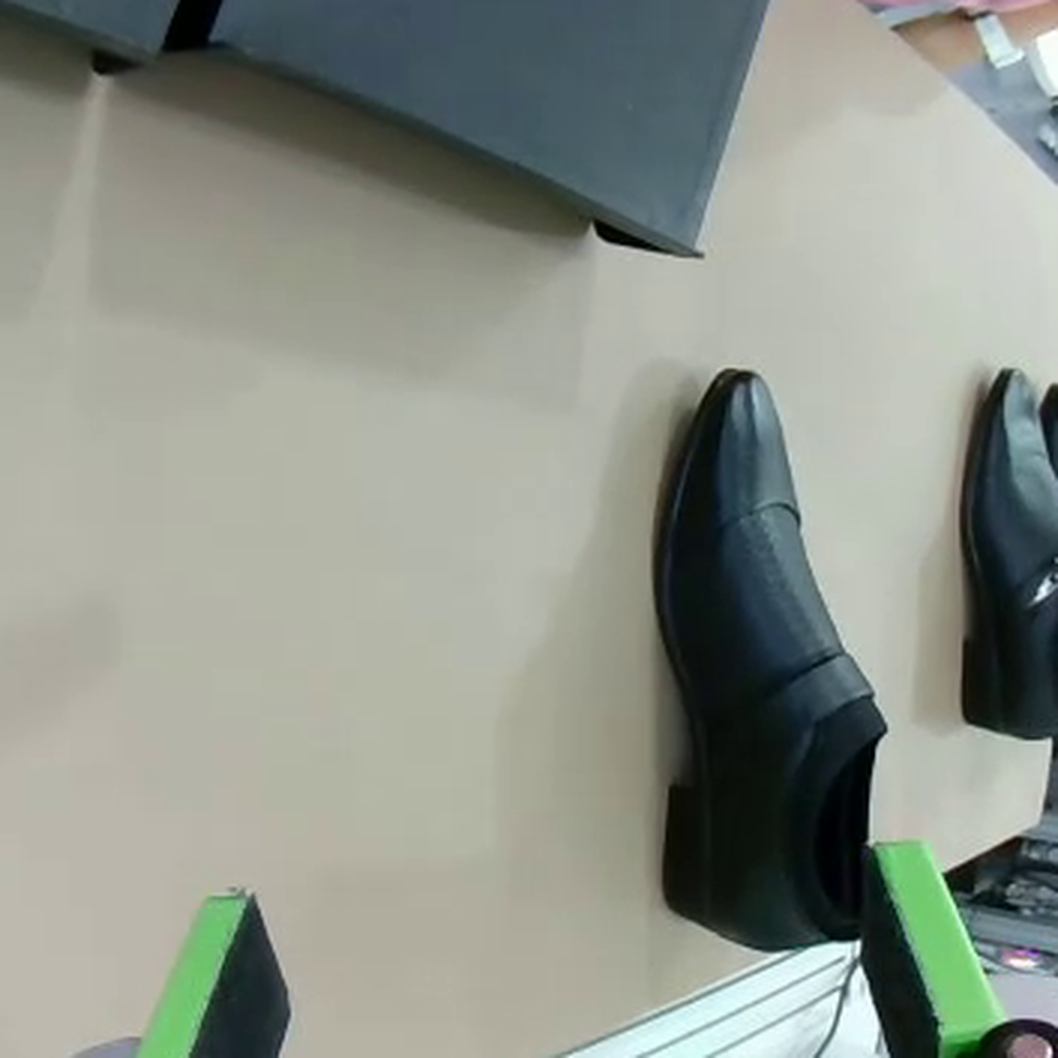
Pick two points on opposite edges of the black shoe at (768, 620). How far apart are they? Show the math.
Physical size: about 26.1 cm
Edge pixels: (762, 381), (778, 947)
Apparent size = sqrt((778 - 762)^2 + (947 - 381)^2) = 566 px
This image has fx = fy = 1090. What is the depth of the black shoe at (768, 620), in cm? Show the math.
Distance = focal length * physical size / apparent size = 1090 * 26.1 / 566 = 50.3 cm
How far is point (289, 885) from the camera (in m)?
0.368
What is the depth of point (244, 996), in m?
0.125
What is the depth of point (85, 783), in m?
0.311
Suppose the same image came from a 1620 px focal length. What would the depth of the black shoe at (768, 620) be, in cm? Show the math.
Distance = focal length * physical size / apparent size = 1620 * 26.1 / 566 = 74.7 cm
